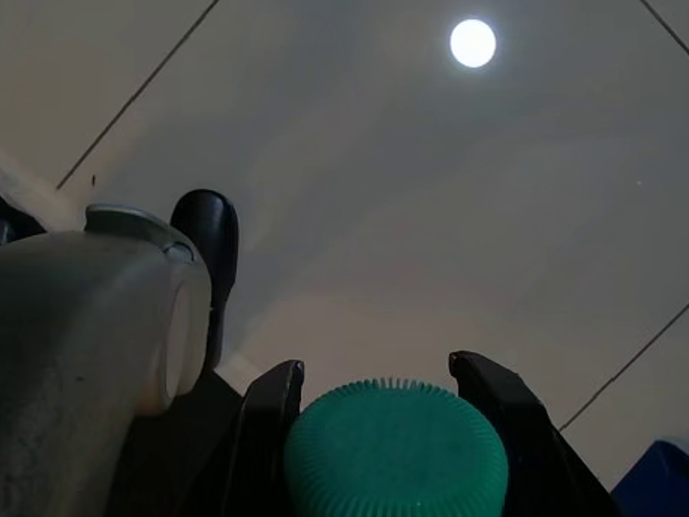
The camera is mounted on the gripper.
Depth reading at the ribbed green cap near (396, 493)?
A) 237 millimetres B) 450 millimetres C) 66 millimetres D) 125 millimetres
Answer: C)
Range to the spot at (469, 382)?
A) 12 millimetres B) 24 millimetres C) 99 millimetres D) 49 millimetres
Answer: C)
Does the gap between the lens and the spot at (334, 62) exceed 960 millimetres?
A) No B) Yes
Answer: A)
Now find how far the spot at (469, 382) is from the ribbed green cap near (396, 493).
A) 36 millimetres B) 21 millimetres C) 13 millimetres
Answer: A)
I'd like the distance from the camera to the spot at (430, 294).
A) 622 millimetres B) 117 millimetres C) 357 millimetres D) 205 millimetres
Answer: A)
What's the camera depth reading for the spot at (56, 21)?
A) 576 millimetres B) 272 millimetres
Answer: A)
